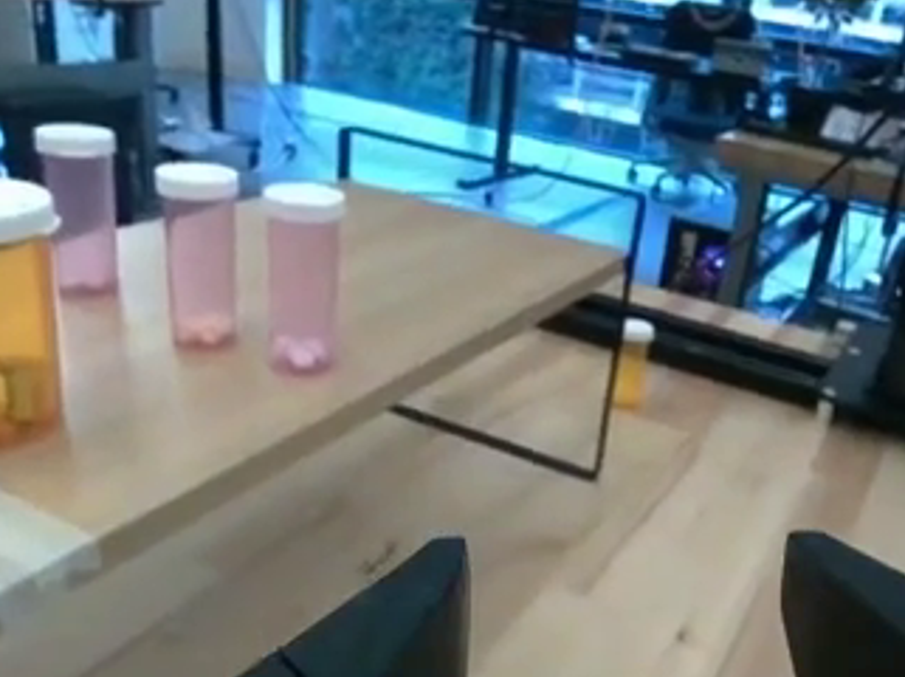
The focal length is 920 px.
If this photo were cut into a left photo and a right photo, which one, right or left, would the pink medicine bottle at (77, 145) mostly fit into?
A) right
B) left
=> B) left
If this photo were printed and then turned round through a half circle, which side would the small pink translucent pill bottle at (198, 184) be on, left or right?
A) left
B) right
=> B) right
